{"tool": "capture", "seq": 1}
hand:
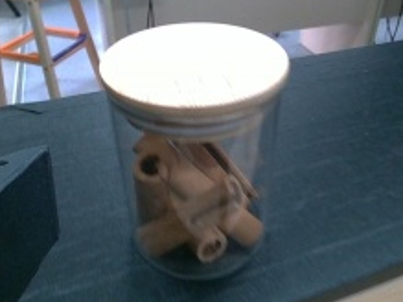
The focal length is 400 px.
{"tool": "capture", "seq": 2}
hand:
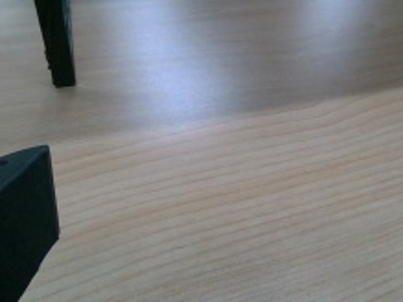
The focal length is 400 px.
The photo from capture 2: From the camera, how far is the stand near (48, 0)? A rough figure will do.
about 206 mm
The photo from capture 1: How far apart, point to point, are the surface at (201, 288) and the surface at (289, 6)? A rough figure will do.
about 1600 mm
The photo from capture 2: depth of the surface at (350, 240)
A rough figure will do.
about 167 mm
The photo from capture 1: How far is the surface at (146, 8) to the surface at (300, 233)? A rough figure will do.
about 1336 mm
